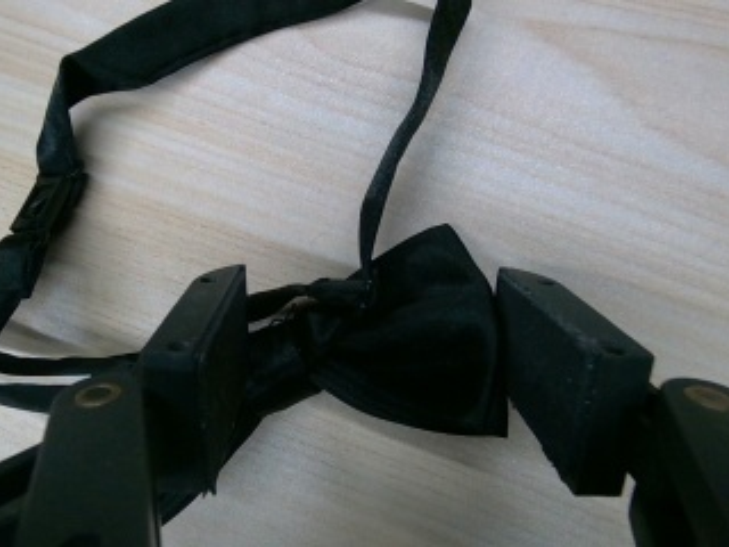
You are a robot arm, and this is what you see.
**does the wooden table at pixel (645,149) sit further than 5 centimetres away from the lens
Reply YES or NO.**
YES

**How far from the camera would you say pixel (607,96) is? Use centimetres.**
around 11.9 centimetres

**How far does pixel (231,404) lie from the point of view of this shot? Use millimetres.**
around 82 millimetres

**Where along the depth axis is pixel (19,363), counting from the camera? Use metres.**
around 0.116 metres

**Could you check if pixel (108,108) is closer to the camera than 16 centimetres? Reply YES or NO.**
YES

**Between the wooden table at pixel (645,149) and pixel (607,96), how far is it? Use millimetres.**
around 15 millimetres

